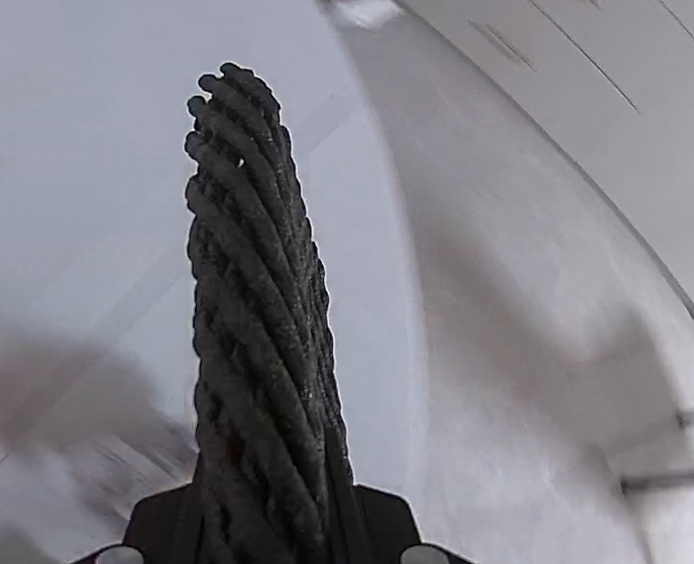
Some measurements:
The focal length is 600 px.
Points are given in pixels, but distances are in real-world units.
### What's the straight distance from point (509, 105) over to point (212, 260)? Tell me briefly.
My estimate is 1.95 m.

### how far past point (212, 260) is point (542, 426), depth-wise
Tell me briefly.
My estimate is 1.31 m.

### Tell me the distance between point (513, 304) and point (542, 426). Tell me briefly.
It comes to 0.32 m.

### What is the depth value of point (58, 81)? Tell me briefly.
It's 0.31 m away.

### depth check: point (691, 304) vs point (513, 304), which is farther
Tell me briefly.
Point (691, 304) is deeper.

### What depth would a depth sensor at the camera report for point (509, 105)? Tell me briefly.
Close to 1.89 m.

